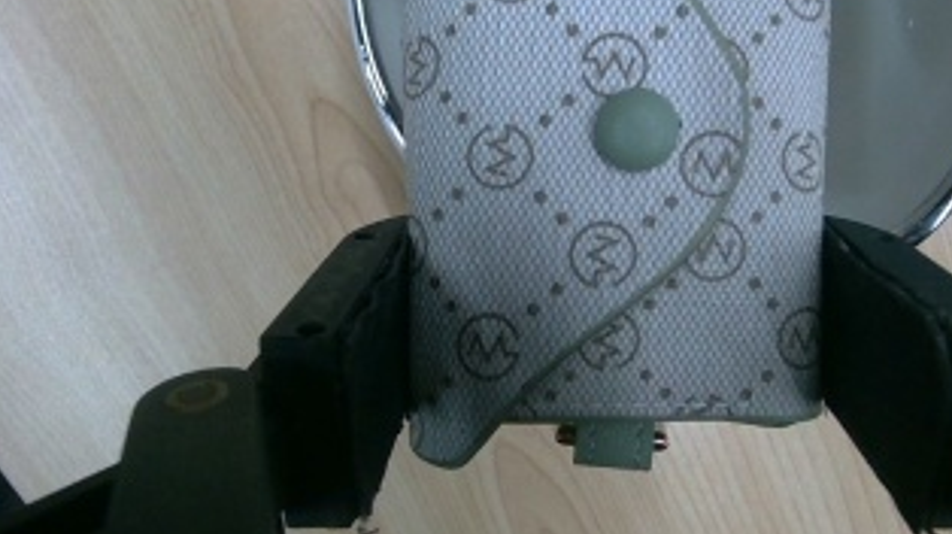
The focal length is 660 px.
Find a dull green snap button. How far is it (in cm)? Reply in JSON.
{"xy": [635, 131], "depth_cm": 8.3}
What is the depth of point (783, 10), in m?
0.085
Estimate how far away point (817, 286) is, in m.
0.091
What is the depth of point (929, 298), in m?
0.073
